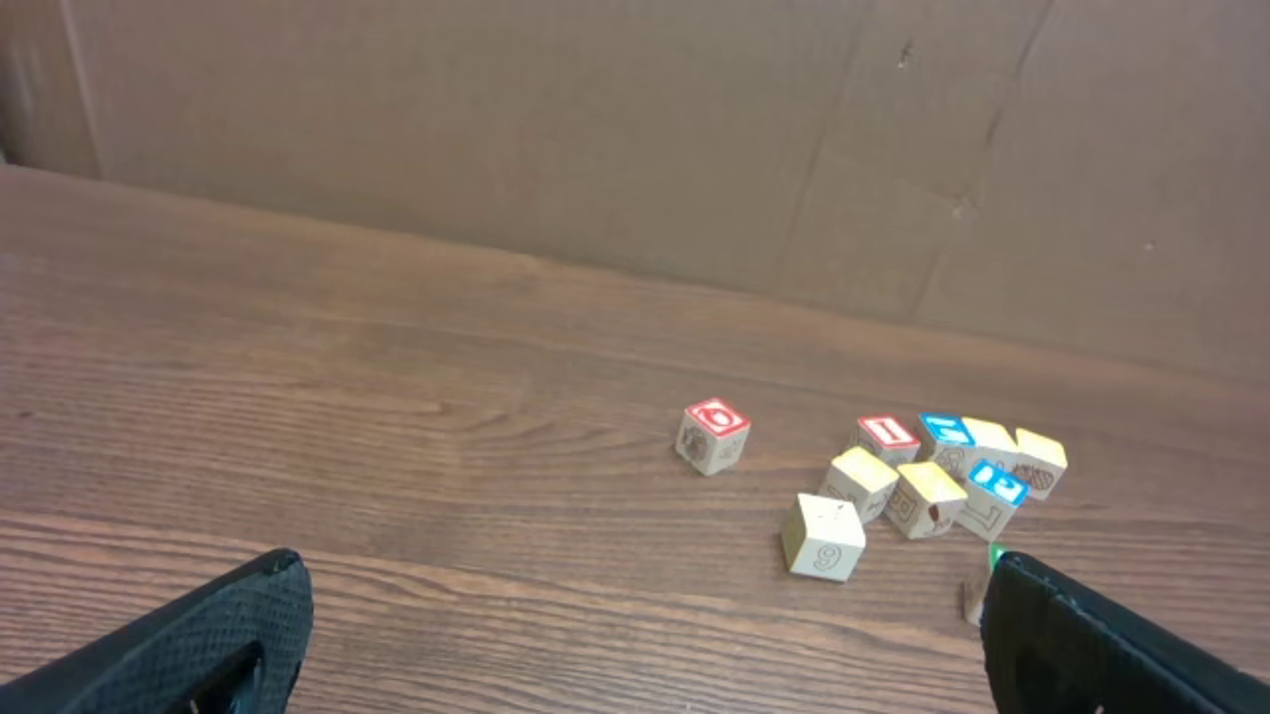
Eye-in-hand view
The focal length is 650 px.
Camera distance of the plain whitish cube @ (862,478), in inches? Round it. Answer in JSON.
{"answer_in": 14}

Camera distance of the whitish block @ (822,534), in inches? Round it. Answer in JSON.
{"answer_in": 12}

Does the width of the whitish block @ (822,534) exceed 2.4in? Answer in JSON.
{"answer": false}

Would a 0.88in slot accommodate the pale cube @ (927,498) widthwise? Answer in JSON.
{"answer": false}

